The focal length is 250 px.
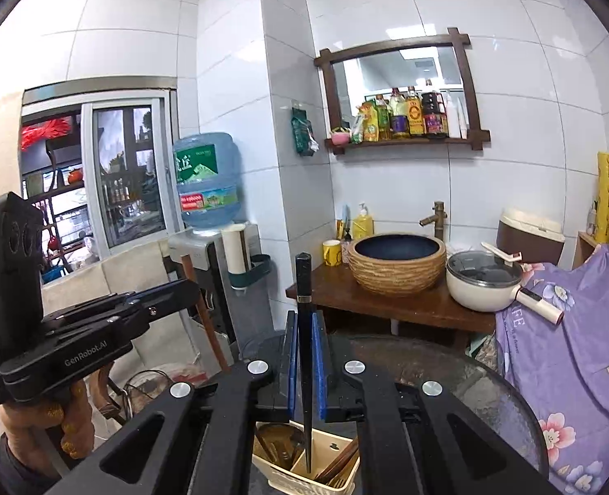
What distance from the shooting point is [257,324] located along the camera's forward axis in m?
1.141

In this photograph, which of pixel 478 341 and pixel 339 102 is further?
pixel 339 102

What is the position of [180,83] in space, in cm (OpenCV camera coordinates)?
(-63.1, -84.7, 97.8)

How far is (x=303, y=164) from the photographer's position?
1062 mm

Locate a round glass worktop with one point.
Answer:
(488,381)

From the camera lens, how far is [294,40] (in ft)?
3.007

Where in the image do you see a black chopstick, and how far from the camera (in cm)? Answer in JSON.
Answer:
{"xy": [304, 336], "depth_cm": 11.7}

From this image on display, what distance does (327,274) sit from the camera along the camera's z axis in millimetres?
1106

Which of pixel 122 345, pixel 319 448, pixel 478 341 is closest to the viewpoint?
pixel 122 345

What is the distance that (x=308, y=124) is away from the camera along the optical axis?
0.998m

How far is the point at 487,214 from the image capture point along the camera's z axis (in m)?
0.876

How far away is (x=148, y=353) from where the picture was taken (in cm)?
95.6

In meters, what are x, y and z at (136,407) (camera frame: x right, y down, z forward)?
(-0.499, 0.472, 0.507)

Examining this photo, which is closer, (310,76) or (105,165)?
(105,165)

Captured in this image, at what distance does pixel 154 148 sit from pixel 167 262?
1.796 ft

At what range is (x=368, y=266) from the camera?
32.33 inches

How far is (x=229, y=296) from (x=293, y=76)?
0.995 meters

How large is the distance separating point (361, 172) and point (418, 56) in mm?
658

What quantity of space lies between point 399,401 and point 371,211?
1191 mm
